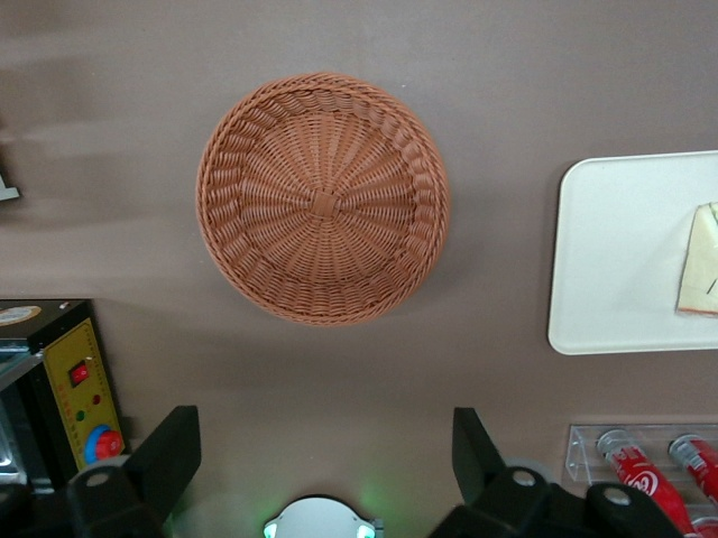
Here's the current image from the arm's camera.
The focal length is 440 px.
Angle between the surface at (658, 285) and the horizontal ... 0 deg
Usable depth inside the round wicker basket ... 4.8 cm
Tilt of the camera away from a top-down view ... 20 deg
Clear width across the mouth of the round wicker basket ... 27.3 cm
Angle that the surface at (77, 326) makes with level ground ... 88 deg
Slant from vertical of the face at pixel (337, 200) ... 88 deg
